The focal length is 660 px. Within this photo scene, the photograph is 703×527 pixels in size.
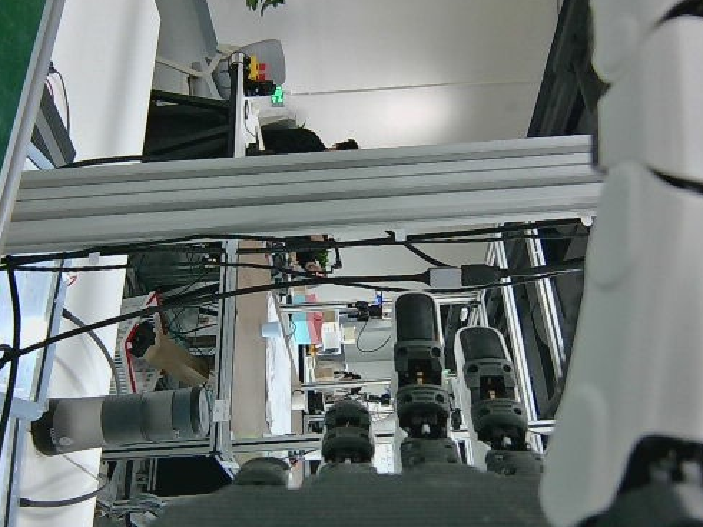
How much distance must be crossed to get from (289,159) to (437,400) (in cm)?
32.3

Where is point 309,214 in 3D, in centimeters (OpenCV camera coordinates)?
(-3.1, -3.7, 50.0)

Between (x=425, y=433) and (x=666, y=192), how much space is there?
0.526 ft

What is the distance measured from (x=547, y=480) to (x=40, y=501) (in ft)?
3.17

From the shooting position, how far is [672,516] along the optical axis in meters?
0.07

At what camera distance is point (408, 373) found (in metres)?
0.22

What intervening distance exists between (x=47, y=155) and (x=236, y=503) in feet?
2.96

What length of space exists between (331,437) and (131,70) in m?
1.41

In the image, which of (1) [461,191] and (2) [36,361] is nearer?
(1) [461,191]

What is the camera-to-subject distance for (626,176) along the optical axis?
0.08 metres

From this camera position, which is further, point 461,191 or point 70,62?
point 70,62

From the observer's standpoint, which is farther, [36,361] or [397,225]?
[36,361]

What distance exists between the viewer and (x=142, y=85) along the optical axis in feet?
5.05

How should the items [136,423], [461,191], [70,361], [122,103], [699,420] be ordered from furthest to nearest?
[122,103] → [70,361] → [136,423] → [461,191] → [699,420]

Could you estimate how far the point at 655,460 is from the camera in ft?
0.23

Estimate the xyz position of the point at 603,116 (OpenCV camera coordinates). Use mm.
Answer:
(33, -19, 87)

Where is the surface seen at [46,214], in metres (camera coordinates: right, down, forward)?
(-0.231, -0.037, 0.506)

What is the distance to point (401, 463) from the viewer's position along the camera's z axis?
23.6 cm

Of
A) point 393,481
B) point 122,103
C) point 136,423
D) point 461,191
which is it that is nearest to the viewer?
point 393,481

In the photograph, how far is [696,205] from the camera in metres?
0.07

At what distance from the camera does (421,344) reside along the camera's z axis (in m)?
0.22

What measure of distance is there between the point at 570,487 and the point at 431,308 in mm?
163

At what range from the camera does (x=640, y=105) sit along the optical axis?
80 millimetres
